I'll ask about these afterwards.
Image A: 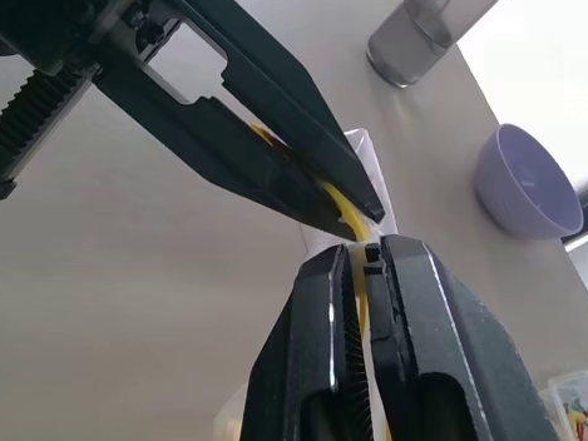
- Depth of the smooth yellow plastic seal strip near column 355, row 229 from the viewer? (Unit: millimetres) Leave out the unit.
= 121
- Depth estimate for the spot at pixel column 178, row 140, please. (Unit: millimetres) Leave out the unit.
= 118
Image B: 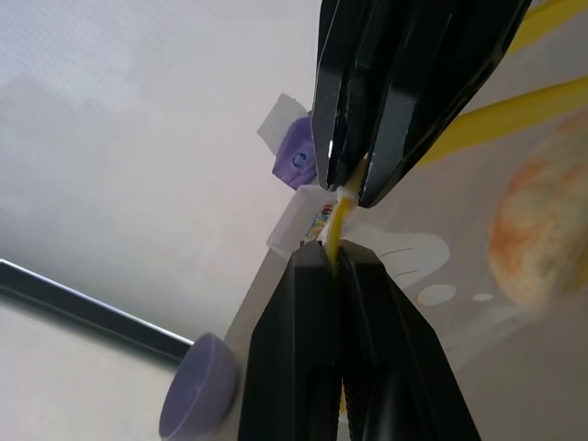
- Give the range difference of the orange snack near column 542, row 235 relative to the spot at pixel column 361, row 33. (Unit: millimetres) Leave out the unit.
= 150
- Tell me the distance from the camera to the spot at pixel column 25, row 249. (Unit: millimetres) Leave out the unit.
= 761
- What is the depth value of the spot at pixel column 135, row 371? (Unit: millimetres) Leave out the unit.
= 772
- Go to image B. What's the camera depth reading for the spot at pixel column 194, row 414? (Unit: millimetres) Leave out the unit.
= 432
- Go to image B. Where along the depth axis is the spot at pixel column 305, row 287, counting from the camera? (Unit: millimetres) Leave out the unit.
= 72
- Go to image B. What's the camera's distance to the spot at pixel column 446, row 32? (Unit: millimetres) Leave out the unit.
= 65
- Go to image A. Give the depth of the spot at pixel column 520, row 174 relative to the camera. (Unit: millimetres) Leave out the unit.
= 558
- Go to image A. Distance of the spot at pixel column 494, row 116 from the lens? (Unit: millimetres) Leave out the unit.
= 703
